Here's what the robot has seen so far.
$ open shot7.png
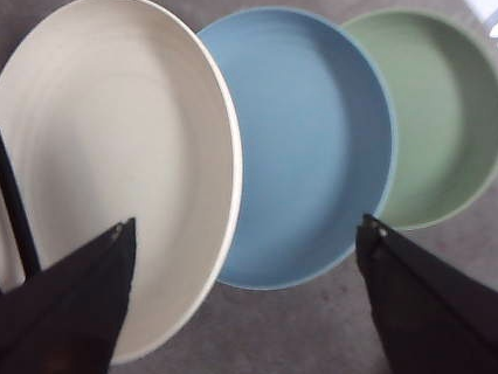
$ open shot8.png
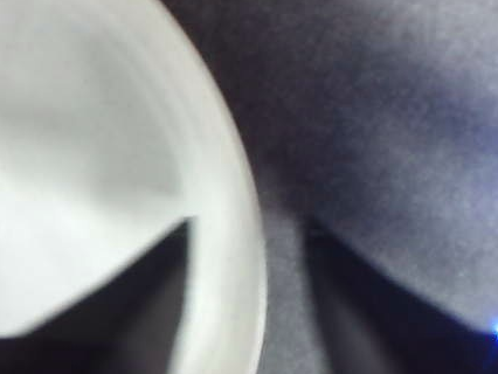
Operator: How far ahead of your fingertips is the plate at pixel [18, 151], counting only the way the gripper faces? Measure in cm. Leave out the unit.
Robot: 1.4
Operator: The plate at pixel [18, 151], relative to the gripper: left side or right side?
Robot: left
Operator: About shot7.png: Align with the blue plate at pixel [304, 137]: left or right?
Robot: right
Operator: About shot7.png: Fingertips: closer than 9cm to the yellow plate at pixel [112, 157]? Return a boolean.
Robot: False
